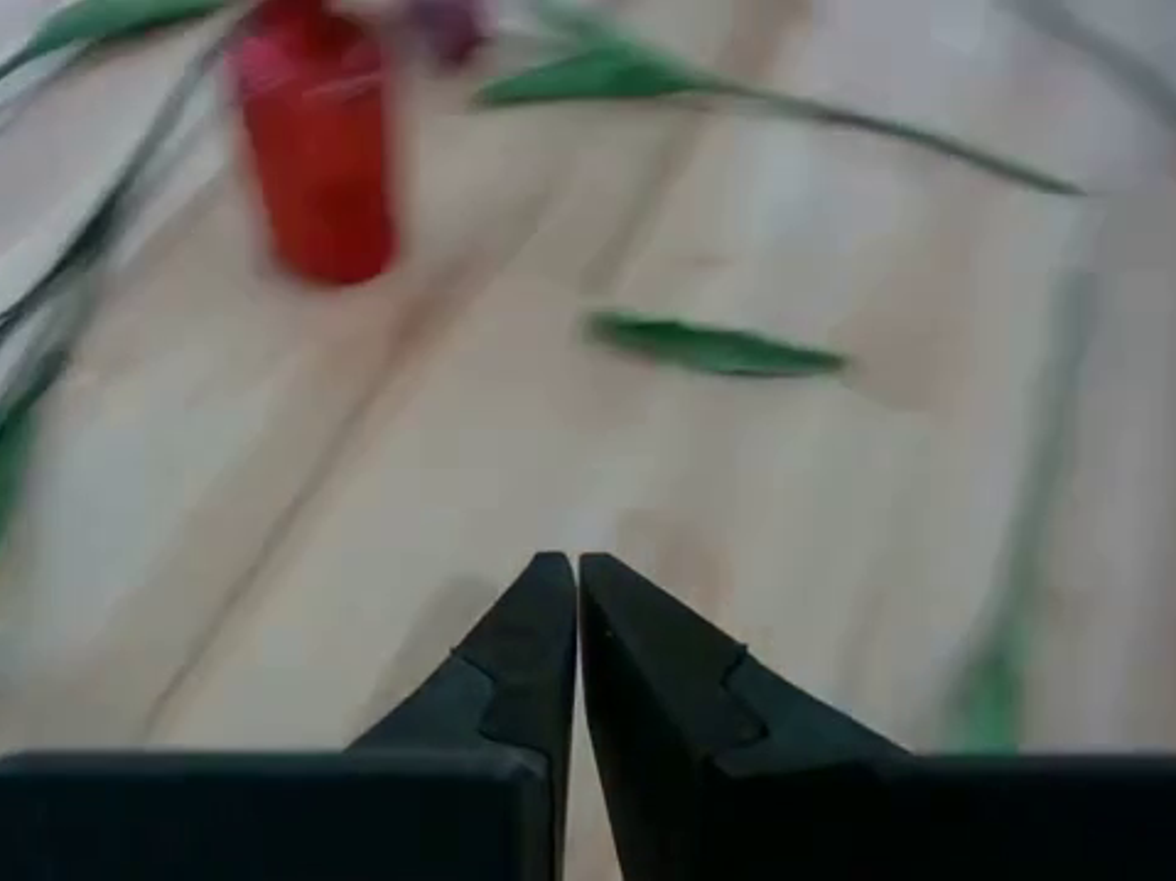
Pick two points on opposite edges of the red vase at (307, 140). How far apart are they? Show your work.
Actual size ≈ 4.7 cm
Opposite edges: (248, 144), (390, 136)
Apparent size = √((390 − 248)² + (144 − 136)²) = 142 px
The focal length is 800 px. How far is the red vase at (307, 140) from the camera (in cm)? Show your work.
Distance = focal length × actual size ÷ apparent size = 800 × 4.7 ÷ 142 = 26.5 cm
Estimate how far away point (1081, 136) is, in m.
0.398
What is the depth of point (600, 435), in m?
0.295
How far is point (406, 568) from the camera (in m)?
0.266
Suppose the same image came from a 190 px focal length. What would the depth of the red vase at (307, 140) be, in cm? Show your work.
Distance = focal length × actual size ÷ apparent size = 190 × 4.7 ÷ 142 = 6.3 cm
